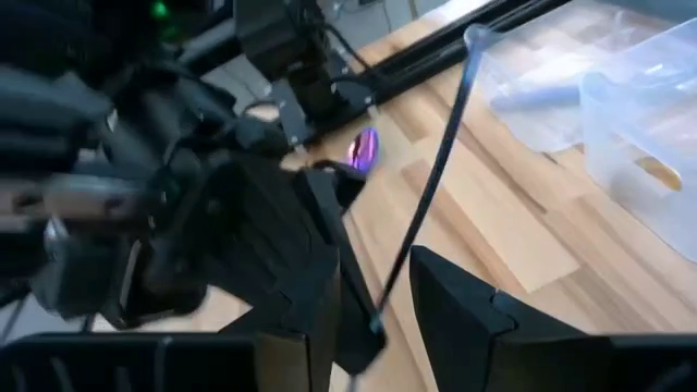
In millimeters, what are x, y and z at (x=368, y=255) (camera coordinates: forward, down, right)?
(323, 52, 20)

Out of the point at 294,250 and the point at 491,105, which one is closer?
the point at 294,250

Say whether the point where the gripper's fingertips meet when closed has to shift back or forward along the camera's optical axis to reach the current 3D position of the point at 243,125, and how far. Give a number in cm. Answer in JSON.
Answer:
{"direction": "forward", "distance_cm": 2.7}

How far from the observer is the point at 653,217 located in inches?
9.75

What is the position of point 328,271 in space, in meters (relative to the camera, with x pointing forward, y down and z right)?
(0.085, 0.018, -0.004)

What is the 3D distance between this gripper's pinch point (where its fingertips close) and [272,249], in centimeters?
3.8

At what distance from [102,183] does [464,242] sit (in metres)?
0.26

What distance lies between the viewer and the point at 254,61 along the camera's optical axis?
0.38 meters

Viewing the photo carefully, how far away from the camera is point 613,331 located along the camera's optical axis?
0.708 feet

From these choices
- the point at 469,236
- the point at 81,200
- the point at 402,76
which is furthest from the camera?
the point at 402,76

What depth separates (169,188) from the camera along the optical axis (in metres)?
0.12

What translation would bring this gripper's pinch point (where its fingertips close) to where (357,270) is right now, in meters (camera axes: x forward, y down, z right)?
(0.012, 0.006, -0.007)

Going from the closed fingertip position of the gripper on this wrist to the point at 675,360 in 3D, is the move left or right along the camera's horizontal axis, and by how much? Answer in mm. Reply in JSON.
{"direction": "right", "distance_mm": 23}

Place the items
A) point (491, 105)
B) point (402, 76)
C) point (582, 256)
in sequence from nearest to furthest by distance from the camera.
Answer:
1. point (582, 256)
2. point (491, 105)
3. point (402, 76)

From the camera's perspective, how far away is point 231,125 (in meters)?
0.13

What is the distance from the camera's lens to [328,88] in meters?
0.44

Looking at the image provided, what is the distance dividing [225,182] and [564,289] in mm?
238

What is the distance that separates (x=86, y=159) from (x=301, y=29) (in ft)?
1.02

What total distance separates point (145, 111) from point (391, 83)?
37.1 centimetres

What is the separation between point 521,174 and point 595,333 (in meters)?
0.14

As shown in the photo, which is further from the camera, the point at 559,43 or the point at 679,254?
the point at 559,43

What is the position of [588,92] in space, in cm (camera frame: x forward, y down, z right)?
(24.1, -7.3, 16.7)

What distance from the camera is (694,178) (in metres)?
0.19

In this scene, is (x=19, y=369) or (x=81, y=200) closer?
(x=19, y=369)

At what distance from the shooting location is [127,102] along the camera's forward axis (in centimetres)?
14.9

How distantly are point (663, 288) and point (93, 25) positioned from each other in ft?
1.11

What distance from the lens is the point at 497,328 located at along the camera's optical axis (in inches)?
2.39
